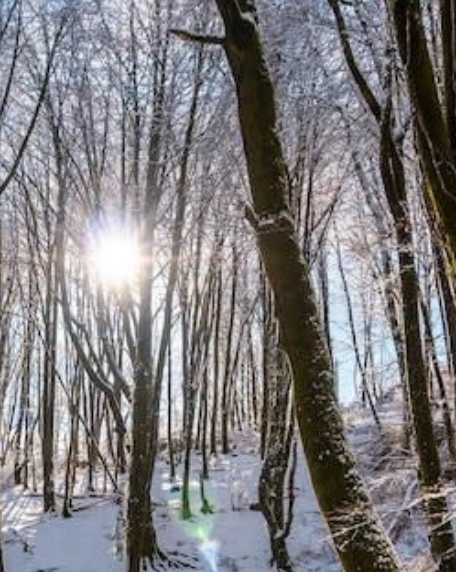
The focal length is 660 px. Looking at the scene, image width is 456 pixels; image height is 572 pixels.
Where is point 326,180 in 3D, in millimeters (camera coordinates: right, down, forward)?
(2344, -2470, 16963)

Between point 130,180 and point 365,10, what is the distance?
7.13 m

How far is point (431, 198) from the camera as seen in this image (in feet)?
17.9

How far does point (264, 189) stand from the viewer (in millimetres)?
5948

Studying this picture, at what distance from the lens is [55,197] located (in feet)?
53.7

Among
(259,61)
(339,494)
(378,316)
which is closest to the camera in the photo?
(339,494)

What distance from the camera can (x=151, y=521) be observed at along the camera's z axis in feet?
51.4

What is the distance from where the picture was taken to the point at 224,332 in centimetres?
3026

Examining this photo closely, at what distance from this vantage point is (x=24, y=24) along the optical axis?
45.2 ft

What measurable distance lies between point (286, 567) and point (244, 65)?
13.4 m

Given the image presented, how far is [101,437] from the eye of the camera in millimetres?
30640

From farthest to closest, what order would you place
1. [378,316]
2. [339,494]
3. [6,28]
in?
[378,316] > [6,28] > [339,494]

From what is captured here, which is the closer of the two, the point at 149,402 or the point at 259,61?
the point at 259,61

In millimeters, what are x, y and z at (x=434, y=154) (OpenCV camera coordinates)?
(1516, -938, 5298)

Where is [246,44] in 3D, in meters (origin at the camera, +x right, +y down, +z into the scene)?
(0.13, -2.08, 6.22)

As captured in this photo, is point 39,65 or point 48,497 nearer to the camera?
point 39,65

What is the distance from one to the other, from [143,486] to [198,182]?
676 cm

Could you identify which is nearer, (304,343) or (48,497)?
(304,343)

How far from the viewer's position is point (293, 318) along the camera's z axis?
575cm

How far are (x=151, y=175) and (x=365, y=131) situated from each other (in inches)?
194

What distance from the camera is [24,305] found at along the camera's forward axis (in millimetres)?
24244

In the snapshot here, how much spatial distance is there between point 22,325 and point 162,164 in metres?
15.0

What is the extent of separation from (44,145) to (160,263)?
12.8ft
